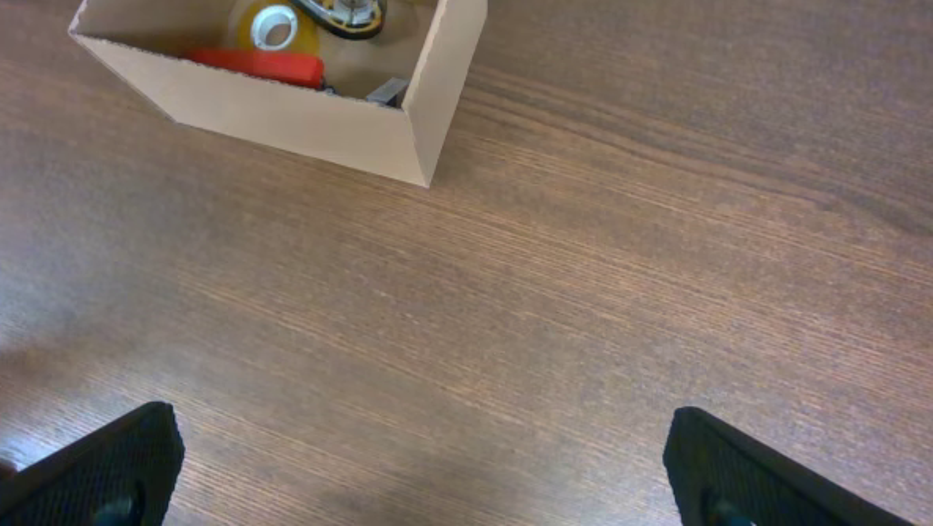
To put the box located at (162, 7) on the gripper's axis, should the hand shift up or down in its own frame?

Up

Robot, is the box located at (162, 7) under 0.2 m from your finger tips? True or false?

False

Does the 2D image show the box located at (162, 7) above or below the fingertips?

Above

